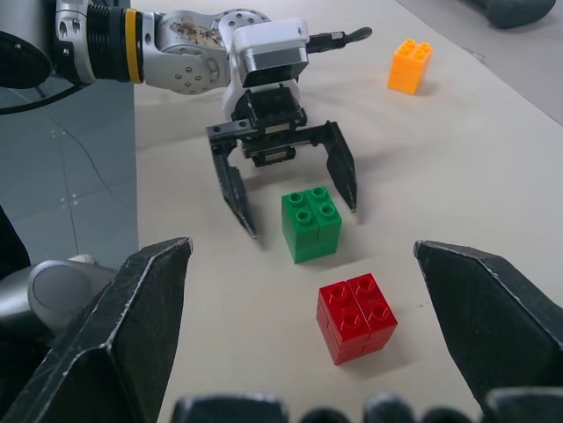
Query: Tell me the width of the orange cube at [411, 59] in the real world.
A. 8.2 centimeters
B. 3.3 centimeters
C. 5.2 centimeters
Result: B
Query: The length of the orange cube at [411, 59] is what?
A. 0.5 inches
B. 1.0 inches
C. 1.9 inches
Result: C
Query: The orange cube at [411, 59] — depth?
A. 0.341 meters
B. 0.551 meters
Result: A
